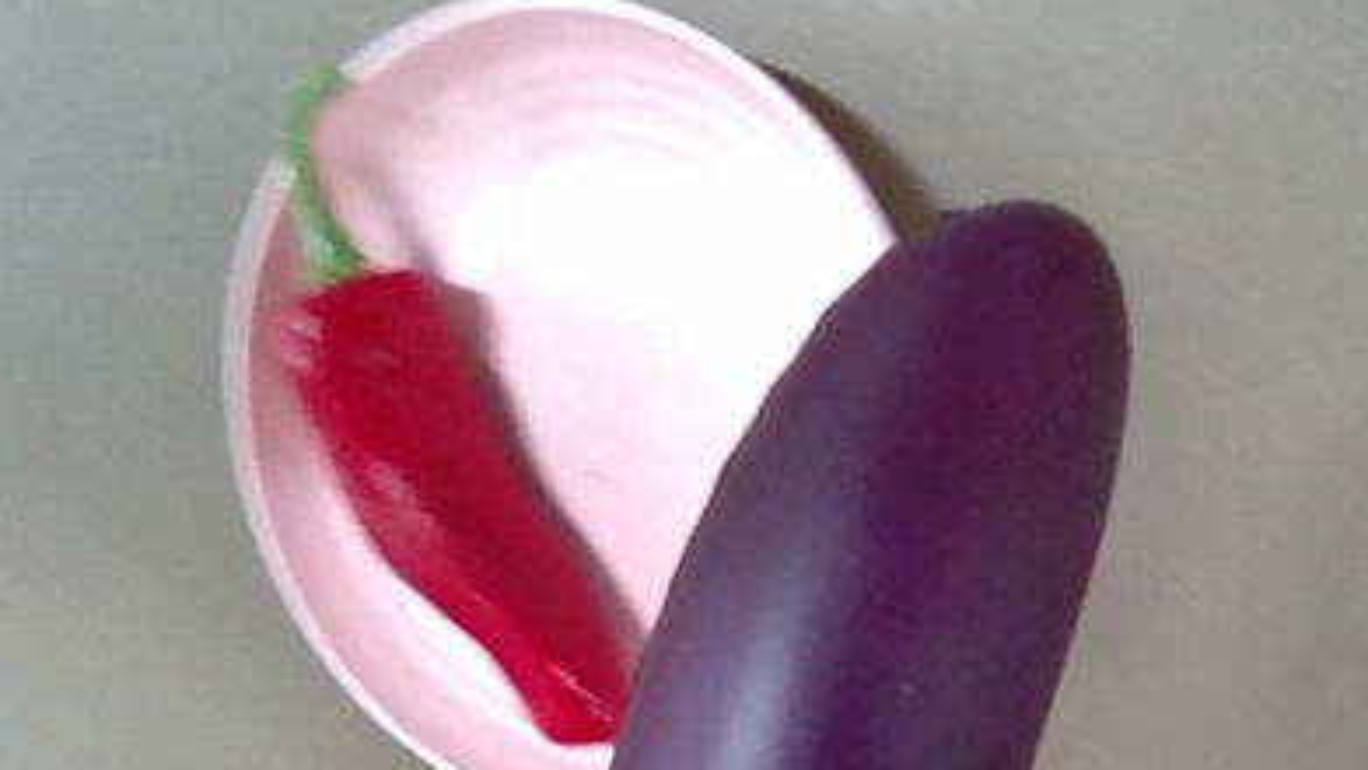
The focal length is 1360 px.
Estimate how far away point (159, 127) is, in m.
0.387
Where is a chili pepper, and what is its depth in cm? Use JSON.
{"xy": [425, 453], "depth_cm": 33.2}
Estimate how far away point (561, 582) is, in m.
0.340
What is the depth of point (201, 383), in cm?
40.2
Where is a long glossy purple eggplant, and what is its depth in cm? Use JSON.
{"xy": [851, 663], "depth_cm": 10.7}
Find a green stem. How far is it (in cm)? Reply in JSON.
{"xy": [330, 260], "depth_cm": 33.7}
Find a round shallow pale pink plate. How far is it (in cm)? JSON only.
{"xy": [642, 208], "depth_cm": 32.6}
